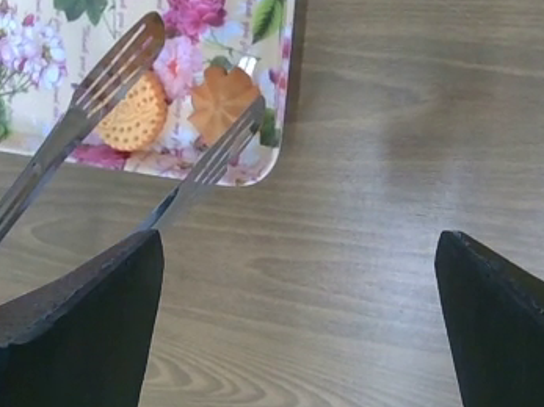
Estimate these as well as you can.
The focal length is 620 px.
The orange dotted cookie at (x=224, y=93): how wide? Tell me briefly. roughly 2.7cm
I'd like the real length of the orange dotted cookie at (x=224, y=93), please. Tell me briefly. Roughly 3.9cm.
